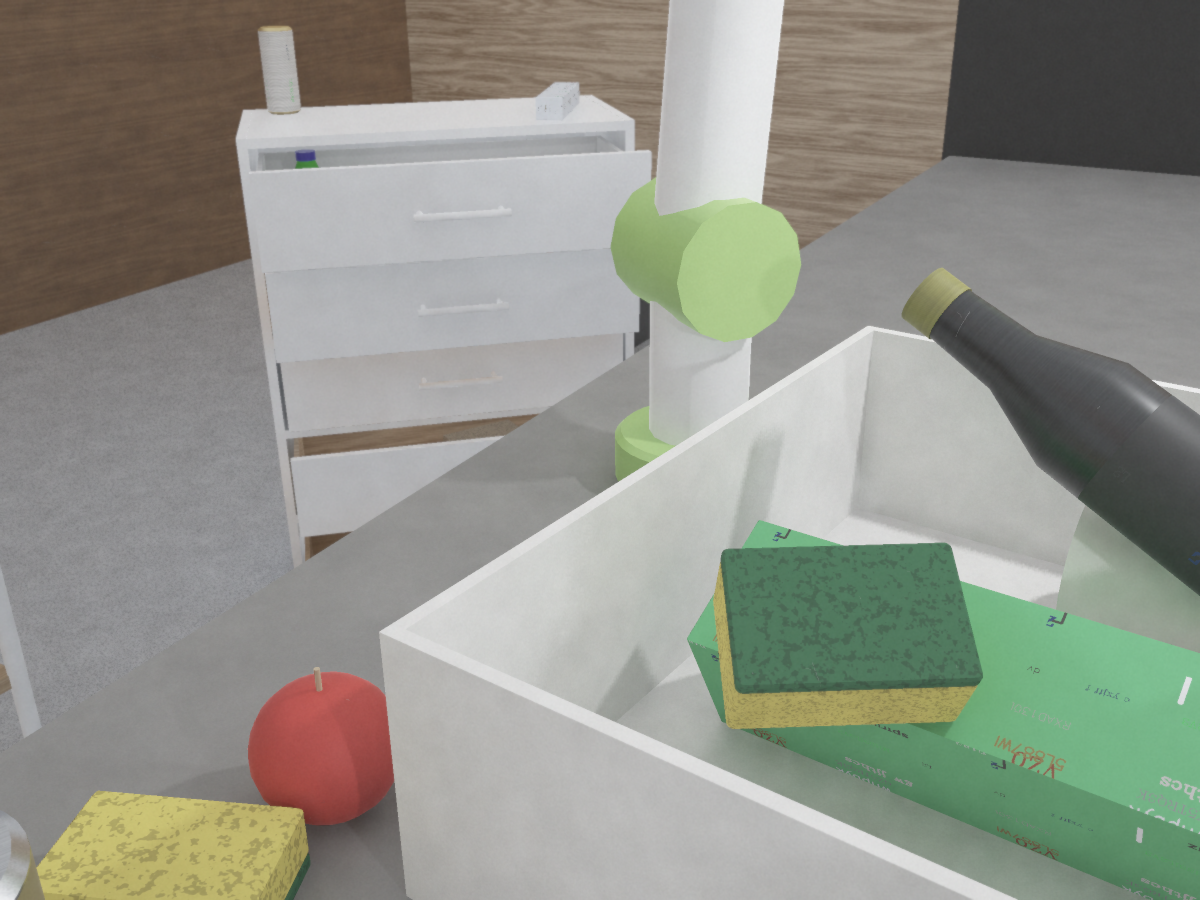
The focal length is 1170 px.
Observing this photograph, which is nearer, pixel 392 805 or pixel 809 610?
pixel 809 610

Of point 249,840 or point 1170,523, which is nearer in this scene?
point 249,840

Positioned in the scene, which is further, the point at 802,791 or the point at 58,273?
the point at 58,273

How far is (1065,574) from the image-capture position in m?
0.554

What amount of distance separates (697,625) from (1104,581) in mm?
201

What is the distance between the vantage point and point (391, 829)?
1.587 feet

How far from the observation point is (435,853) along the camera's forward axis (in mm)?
428

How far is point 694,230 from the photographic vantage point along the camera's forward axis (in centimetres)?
66.5

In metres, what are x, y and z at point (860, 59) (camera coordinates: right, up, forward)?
(0.818, 1.226, 3.675)

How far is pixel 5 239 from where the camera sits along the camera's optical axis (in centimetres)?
332.4

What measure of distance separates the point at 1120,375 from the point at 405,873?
0.361 metres

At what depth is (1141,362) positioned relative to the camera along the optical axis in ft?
3.205

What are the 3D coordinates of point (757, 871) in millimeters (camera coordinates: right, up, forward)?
(45, -119, 331)

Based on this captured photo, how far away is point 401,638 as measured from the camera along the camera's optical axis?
1.302 feet

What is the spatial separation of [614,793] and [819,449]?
1.133 ft

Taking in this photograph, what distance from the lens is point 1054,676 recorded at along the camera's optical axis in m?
0.435

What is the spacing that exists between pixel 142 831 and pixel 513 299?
4.562 feet

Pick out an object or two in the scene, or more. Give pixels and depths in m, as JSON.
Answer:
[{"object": "bottle", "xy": [1081, 420], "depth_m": 0.502}]
